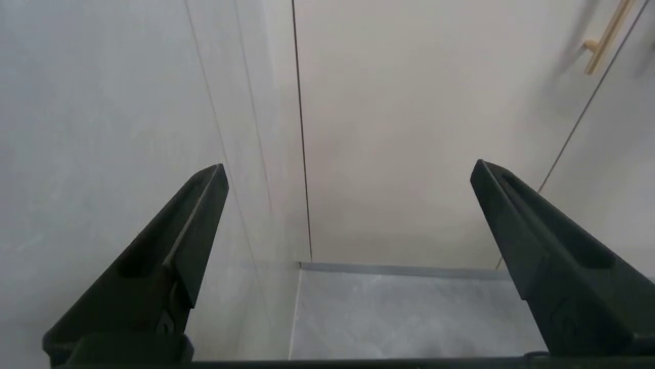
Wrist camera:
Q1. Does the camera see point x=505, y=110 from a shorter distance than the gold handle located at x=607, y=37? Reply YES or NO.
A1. NO

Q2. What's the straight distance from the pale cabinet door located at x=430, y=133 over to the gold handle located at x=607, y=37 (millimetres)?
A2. approx. 228 millimetres

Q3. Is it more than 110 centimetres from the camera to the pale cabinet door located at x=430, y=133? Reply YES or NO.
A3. NO

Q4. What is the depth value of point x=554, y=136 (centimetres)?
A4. approx. 49.0 centimetres

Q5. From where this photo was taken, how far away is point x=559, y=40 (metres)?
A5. approx. 0.398 metres

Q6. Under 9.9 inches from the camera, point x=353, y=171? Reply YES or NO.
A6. NO

